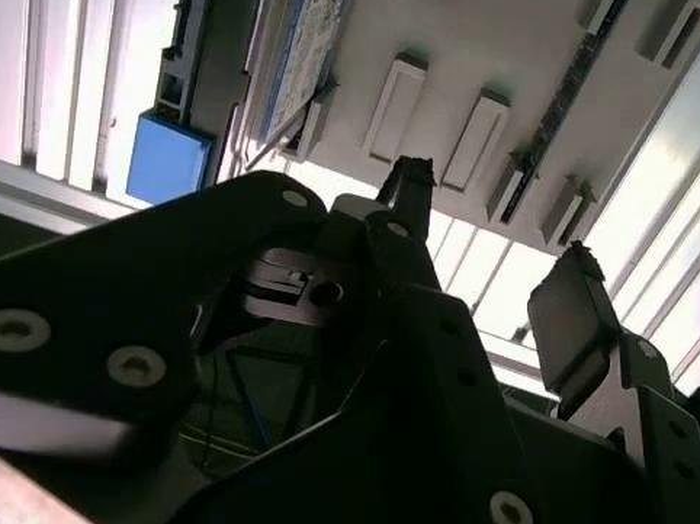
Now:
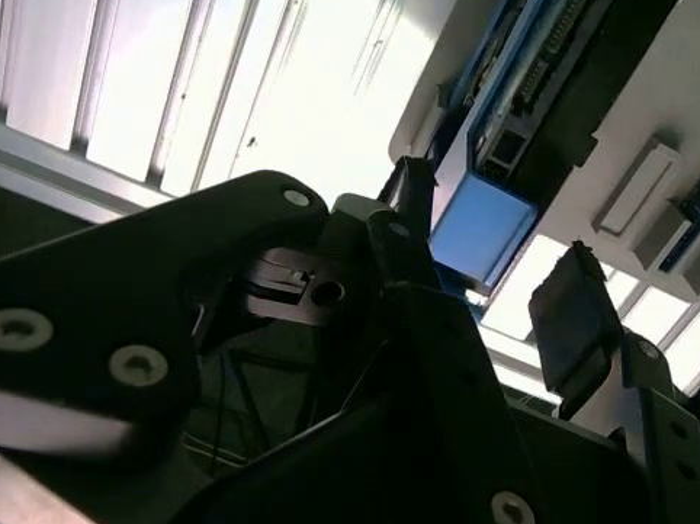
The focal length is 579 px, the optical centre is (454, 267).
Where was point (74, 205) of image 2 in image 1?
out of view
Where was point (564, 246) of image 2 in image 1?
hidden
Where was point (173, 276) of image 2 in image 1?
on the gripper
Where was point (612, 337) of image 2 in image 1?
on the gripper
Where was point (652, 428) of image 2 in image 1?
on the gripper
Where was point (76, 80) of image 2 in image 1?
out of view
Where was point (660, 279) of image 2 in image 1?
[518, 233]
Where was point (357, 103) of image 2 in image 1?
hidden
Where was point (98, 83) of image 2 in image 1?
out of view
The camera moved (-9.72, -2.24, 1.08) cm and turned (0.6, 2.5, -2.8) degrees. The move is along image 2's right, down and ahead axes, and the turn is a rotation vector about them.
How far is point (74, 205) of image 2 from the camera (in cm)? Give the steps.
Same point in image 1: out of view, so can't triangulate
Depth by eye ~ 31.7 cm
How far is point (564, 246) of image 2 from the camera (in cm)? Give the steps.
Same point in image 1: hidden, so can't triangulate
Depth by eye ~ 33.7 cm
